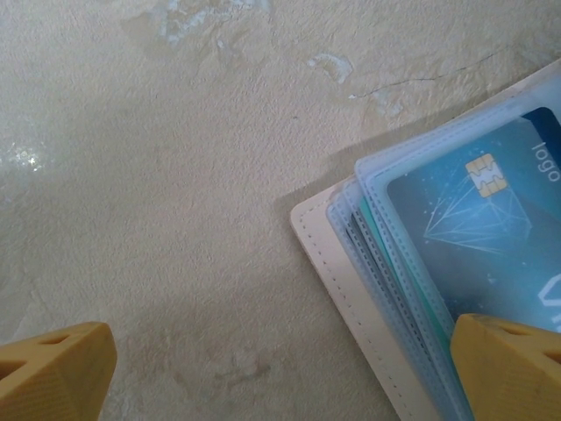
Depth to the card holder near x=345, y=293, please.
roughly 10.9 cm

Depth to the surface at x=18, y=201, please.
roughly 12.1 cm

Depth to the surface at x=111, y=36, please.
roughly 12.6 cm

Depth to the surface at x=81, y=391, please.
roughly 8.1 cm

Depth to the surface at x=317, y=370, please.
roughly 10.8 cm

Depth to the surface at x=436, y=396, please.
roughly 10.1 cm

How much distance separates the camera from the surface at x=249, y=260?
roughly 11.3 cm

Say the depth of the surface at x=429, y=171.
roughly 9.9 cm

